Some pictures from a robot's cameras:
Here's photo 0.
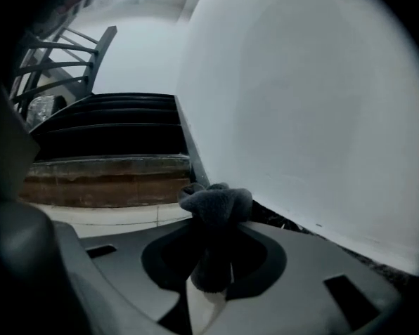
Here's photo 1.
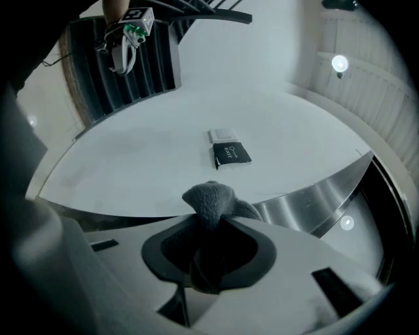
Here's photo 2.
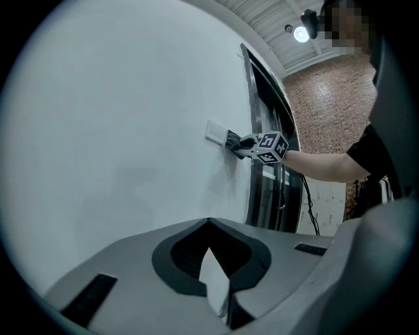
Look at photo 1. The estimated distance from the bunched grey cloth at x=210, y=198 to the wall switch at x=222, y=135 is 25.1cm.
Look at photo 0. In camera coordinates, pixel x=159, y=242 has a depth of 5.8cm.
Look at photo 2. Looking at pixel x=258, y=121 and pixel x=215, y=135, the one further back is pixel x=258, y=121.
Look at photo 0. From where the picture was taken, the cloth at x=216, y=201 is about 8.2cm away.
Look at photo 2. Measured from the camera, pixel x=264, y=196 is 91.5cm away.
